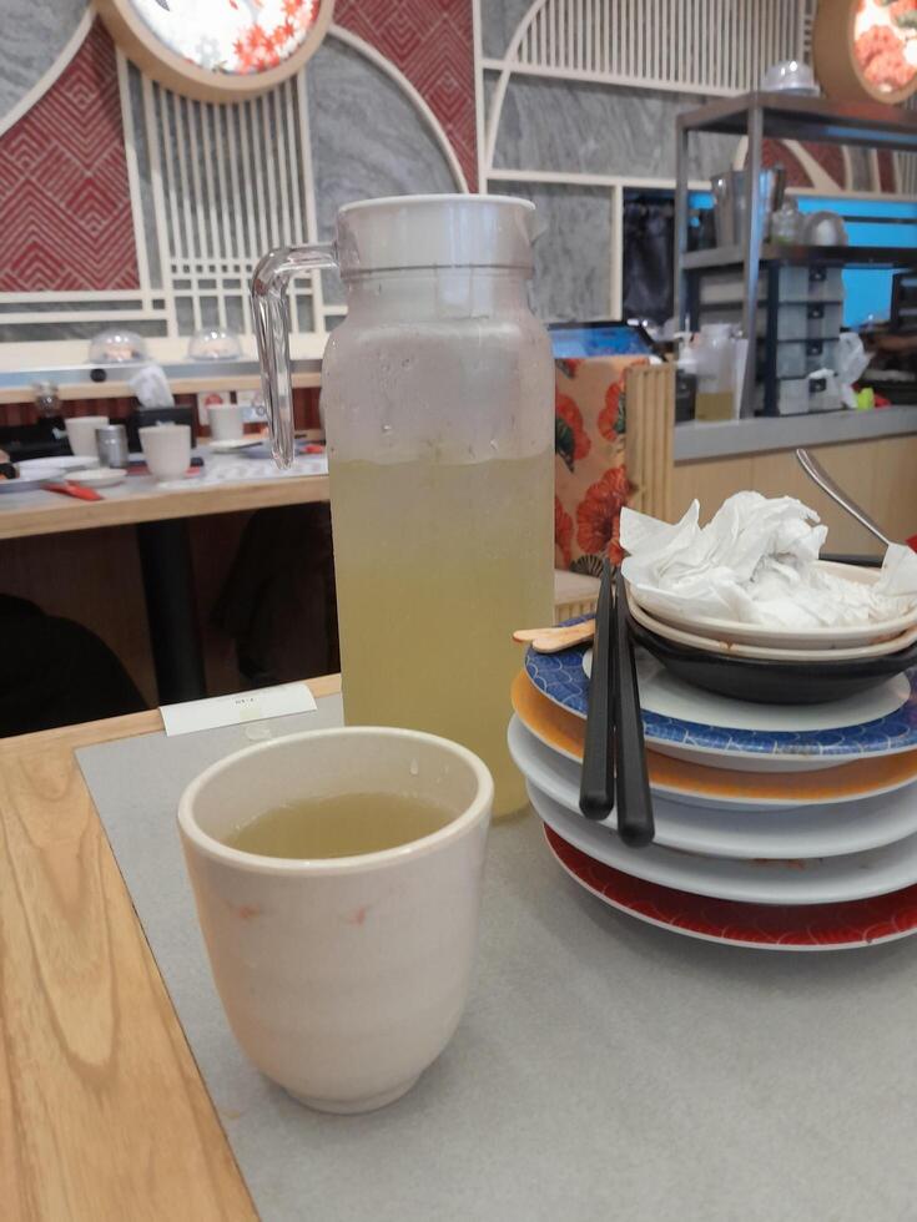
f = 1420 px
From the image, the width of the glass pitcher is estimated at 4.3in.
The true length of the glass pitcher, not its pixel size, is 9.9in.
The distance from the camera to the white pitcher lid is 21.8in.
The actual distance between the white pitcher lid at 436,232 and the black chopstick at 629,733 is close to 8.8in.
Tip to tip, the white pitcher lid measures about 3.1in.
